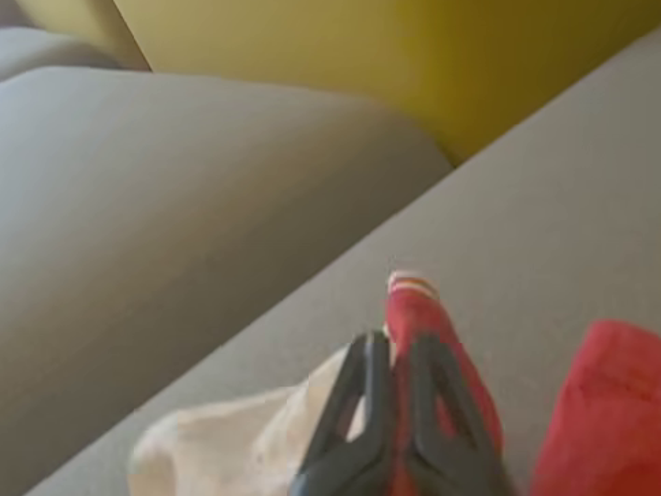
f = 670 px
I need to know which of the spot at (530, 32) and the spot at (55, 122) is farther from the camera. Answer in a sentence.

The spot at (55, 122) lies farther out.

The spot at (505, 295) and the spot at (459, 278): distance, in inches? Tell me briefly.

Looks like 1.2 inches.

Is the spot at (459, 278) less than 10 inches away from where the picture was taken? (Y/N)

N

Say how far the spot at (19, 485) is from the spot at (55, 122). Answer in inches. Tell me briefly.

Estimated: 23.2 inches.

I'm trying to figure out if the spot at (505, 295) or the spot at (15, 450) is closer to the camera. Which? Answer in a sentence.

The nearer one is the spot at (505, 295).

